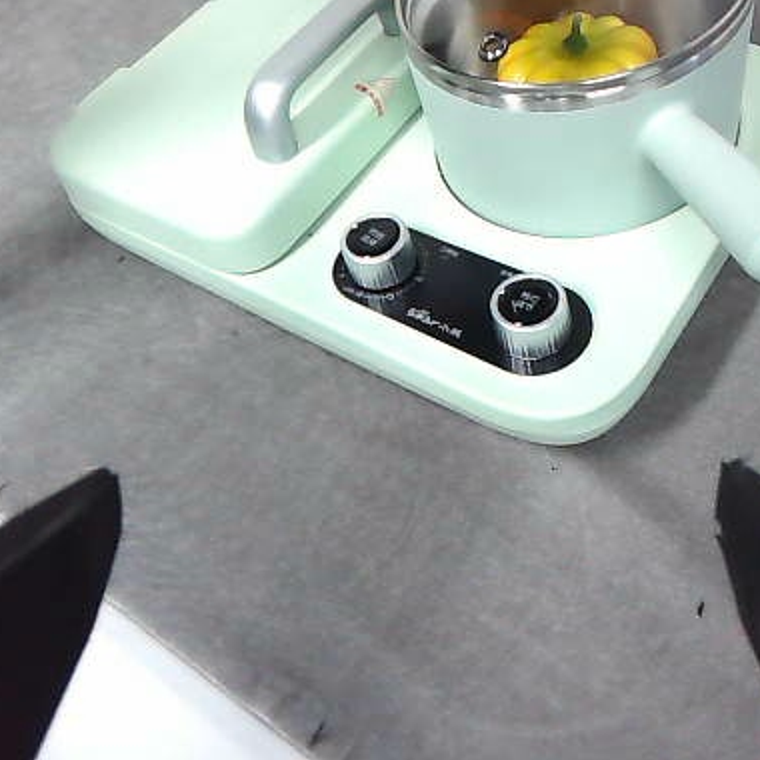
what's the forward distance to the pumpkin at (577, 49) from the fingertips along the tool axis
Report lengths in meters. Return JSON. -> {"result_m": 0.329}
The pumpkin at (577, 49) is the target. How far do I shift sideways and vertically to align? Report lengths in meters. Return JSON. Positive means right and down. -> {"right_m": 0.074, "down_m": -0.020}
